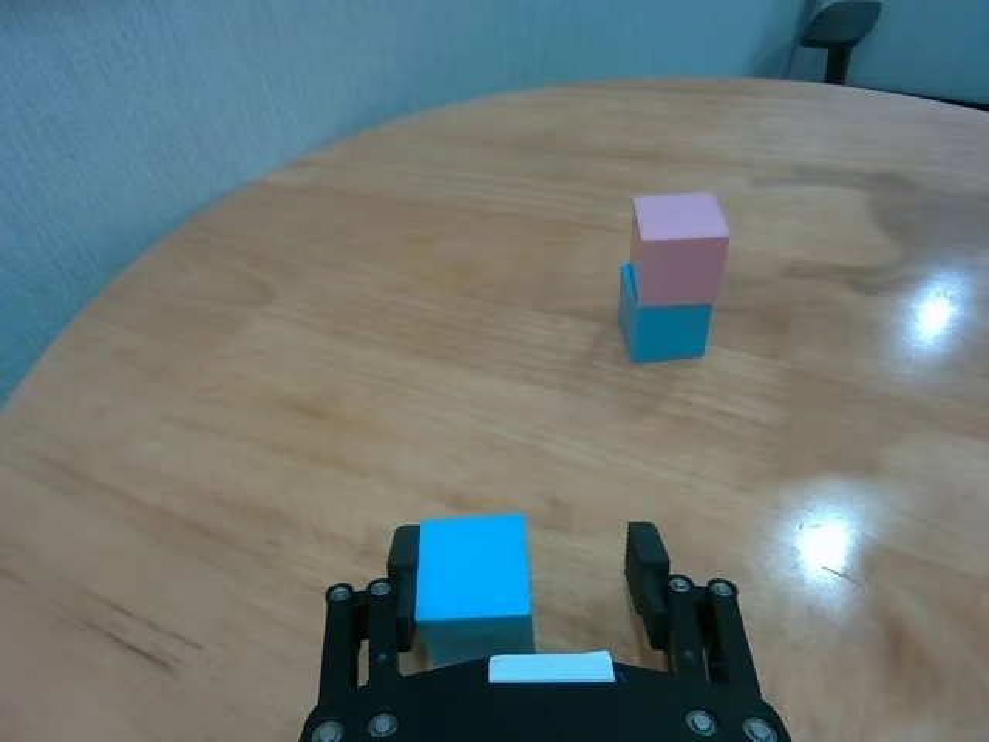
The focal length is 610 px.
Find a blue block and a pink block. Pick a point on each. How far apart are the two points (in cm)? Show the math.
Blue block: pixel (472, 586), depth ~ 15.6 cm
Pink block: pixel (677, 228), depth ~ 21.2 cm
Gap in the image plane ~ 12.8 cm
Depth gap = 21.2 - 15.6 = 5.6 cm
Total distance = sqrt(gap in the image plane**2 + depth gap**2) = sqrt(12.8**2 + 5.6**2) = 14.0 cm
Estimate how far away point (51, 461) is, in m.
0.246
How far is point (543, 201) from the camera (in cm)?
35.5
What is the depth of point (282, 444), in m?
0.240
